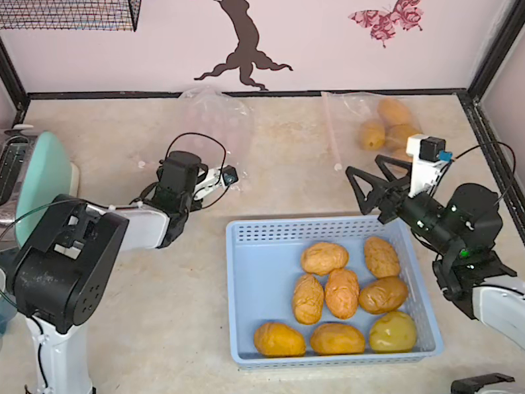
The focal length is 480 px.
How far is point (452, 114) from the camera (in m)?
1.205
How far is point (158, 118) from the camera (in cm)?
119.1
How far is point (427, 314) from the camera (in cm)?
80.0
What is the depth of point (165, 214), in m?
0.730
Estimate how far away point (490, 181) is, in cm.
107.0
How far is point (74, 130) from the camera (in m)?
1.172
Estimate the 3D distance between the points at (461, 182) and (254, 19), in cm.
59.5
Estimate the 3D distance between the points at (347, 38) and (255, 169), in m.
0.397
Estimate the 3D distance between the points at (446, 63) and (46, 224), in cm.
106.7
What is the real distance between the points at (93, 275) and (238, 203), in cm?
52.8
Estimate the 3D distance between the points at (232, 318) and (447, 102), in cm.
80.8
